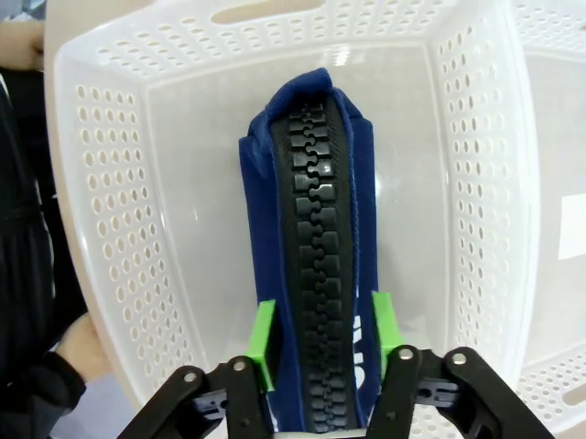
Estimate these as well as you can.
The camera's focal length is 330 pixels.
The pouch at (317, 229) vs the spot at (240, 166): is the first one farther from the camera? no
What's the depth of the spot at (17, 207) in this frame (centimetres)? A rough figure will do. 22
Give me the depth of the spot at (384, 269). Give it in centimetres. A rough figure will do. 21
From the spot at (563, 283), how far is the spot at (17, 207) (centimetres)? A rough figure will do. 47
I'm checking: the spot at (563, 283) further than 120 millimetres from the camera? yes
